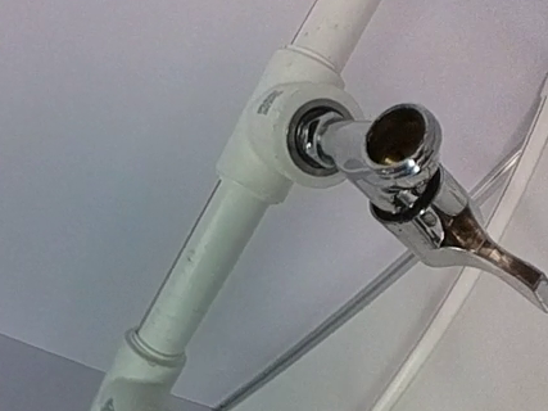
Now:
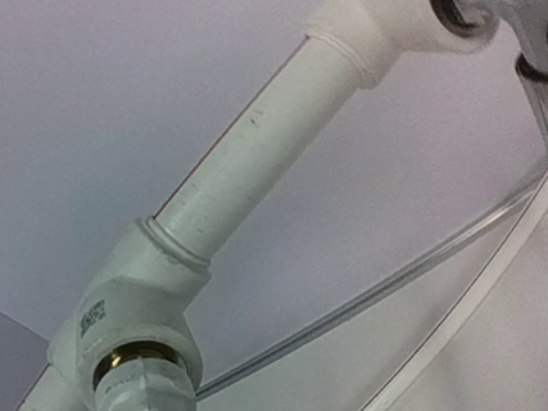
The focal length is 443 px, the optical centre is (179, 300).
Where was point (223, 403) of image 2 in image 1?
[264, 400]
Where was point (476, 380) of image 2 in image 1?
[479, 354]
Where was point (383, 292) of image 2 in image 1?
[390, 277]
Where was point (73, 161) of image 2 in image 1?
[84, 211]
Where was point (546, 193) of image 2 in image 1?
[525, 161]
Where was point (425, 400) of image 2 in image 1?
[436, 377]
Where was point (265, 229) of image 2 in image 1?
[270, 240]
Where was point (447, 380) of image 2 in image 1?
[454, 357]
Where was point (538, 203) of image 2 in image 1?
[519, 173]
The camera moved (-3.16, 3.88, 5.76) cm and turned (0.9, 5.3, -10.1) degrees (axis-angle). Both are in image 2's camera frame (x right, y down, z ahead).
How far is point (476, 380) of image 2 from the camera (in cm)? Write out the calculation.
In image 1: (479, 354)
Lens distortion: too large to triangulate
Depth ≈ 39.7 cm
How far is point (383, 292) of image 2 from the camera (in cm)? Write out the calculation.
In image 1: (390, 277)
Lens distortion: too large to triangulate
Depth ≈ 60.5 cm
